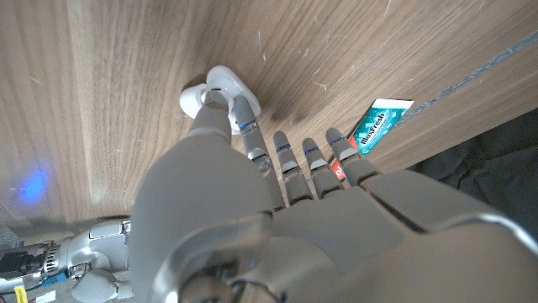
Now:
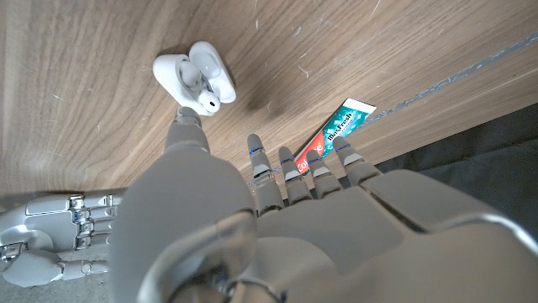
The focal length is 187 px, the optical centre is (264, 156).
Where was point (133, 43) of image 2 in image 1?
[164, 99]
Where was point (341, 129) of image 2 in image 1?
[375, 131]
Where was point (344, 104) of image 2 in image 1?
[373, 106]
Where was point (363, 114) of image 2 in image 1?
[399, 111]
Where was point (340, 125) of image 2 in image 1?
[373, 127]
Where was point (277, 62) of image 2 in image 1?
[291, 84]
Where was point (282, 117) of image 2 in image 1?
[306, 130]
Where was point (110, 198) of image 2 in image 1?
hidden
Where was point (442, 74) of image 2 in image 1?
[498, 47]
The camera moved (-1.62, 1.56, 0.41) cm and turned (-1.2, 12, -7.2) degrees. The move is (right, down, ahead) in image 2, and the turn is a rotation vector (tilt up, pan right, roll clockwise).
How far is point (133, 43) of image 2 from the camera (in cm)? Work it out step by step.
Match in image 1: (164, 99)
Lens distortion: small, but non-square pixels can throw off triangulation
Depth by eye ~ 14.0 cm
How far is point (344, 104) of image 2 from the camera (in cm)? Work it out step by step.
Match in image 1: (373, 106)
Lens distortion: small
Without the rotation = (373, 106) rotated by (1.2, -12, 7.2) degrees = (331, 117)
Shift in x = 331 - 344 = -13 px
Pixels from centre = 331 - 264 = 67 px
Depth = (focal length * move right - pixels from centre * move ahead) / shift = (187 * (-1.62) - 67 * 0.41) / (-13) = (-302.94 - 27.47) / (-13) = -330.41 / (-13) = 25.4 cm
